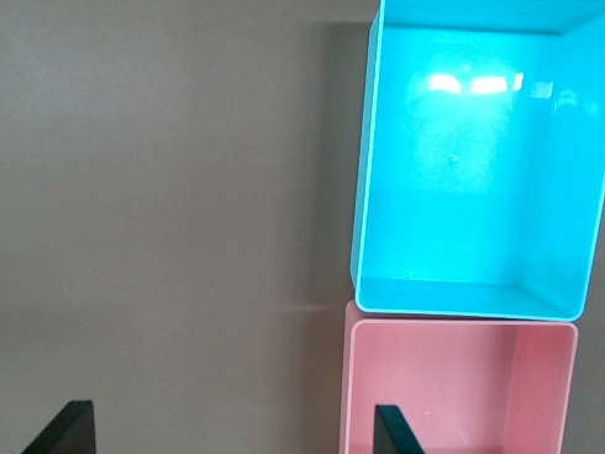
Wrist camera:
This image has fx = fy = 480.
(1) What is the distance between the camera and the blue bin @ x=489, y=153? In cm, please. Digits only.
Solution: 58.8
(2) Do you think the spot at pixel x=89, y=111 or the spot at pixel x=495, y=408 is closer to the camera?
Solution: spot at pixel x=89, y=111
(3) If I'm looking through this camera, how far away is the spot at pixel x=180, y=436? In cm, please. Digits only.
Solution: 61.8
